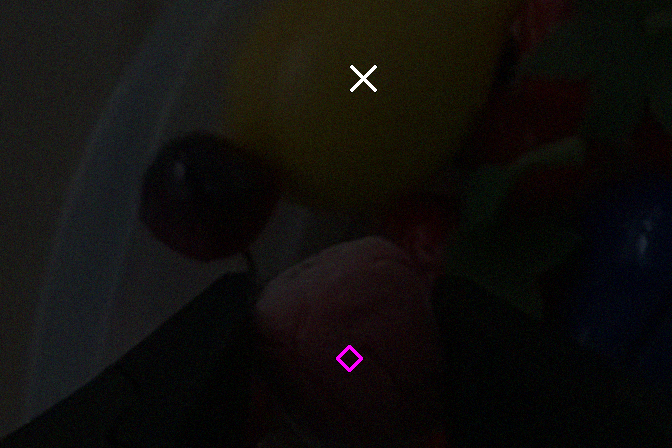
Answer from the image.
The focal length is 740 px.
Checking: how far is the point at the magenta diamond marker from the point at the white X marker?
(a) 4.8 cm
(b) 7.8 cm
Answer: a
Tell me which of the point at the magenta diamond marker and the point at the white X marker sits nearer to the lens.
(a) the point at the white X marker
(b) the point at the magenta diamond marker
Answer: b
